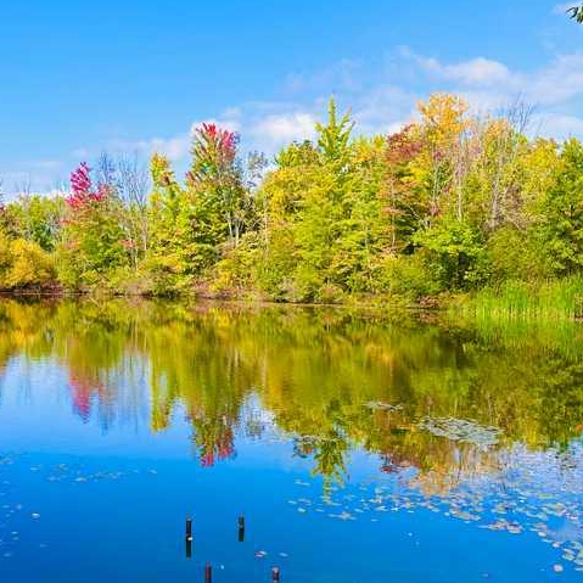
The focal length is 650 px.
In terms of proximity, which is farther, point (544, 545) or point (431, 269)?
point (431, 269)

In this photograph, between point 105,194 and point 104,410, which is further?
point 105,194

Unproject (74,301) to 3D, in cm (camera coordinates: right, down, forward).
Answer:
(-1943, 88, 5891)

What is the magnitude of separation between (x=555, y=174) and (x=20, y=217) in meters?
61.3

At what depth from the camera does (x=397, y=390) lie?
789 inches

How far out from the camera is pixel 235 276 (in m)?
60.4

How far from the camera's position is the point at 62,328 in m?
36.2

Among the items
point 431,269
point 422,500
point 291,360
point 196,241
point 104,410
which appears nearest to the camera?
point 422,500

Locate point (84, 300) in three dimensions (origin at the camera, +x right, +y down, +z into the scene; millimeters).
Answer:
(-19220, 796, 61004)

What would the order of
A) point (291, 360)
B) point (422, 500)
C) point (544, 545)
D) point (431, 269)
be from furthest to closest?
point (431, 269)
point (291, 360)
point (422, 500)
point (544, 545)

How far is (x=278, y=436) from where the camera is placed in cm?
1502

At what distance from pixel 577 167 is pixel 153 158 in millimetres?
52971

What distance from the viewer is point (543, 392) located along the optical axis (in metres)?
19.1

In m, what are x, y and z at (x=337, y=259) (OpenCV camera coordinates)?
(3.65, -2.49, 51.13)

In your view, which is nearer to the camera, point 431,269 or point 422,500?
point 422,500

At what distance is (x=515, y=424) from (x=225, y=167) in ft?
168

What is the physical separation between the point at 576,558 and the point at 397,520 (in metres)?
2.61

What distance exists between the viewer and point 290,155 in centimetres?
6841

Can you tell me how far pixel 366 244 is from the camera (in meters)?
49.4

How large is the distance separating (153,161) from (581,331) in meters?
58.3

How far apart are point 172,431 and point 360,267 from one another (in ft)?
126

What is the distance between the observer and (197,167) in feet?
210

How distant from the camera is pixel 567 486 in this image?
1129cm
